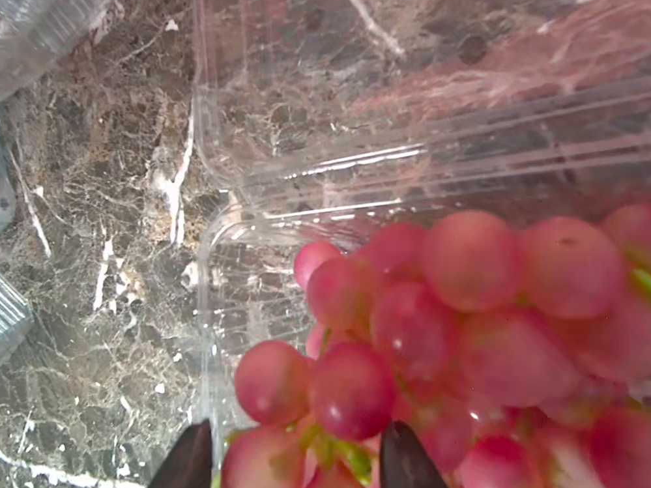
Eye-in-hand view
- Question for the scene: gripper goes 4.9 cm ahead in its facing direction — is the container located at [538, 5] still beyond it? True or false?
- True
- Please tell me if, in the camera image, the end effector must shift up or down to be aimed at the container located at [538, 5].
- Up
- Test item: indicate whether the container located at [538, 5] is located left or right of the gripper.
- Right
